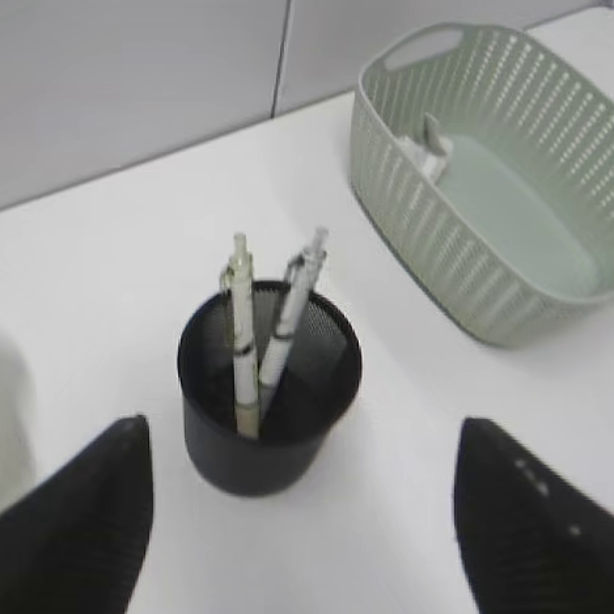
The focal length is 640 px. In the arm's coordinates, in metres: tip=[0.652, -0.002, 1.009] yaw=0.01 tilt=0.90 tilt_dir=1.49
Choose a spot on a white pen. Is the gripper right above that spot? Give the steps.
White pen: at (304, 269)
Spot straight below the gripper: (237, 599)
Offset right in the image ≈ 0.017 m
Offset up in the image ≈ 0.122 m
Image right, in the arm's axes = (cos(yaw), sin(yaw)) = (cos(0.01), sin(0.01)) = (1.000, 0.010)
Image up, in the arm's axes = (-sin(yaw), cos(yaw)) = (-0.010, 1.000)
Move = offset right × image right + offset up × image up = 0.017 × (1.000, 0.010) + 0.122 × (-0.010, 1.000) = (0.016, 0.122) m
New position = tip + move = (0.652, -0.002) + (0.016, 0.122) = (0.668, 0.120) m
Length of the move = √(0.016² + 0.122²) = 0.123 m
Lined up (within 0.02 m)? 0.123 ≥ 0.02, so no
